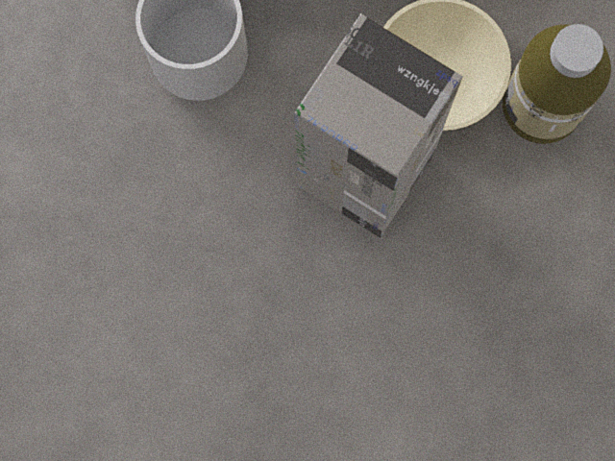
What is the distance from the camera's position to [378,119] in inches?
28.86

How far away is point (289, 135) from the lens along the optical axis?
0.935 m

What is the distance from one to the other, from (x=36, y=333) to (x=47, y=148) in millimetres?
131

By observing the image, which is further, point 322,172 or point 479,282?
point 479,282

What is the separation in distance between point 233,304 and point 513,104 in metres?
0.235

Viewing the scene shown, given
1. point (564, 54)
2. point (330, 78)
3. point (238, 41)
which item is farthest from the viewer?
point (238, 41)

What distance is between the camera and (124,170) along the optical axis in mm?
932

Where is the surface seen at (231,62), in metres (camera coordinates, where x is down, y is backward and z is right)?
(-0.113, -0.893, -0.051)

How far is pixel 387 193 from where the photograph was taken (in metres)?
0.778

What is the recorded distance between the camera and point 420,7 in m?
0.923

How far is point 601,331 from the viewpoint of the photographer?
0.910 meters

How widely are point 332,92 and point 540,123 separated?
20.6cm

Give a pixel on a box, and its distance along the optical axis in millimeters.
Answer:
(372,124), 733 millimeters

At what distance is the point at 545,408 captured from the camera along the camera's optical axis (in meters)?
0.901

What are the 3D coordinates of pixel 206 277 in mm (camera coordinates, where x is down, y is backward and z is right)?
(32, -918, -70)

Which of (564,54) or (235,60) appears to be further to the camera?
(235,60)

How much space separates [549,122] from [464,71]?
88mm

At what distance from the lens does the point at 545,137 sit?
0.916 metres
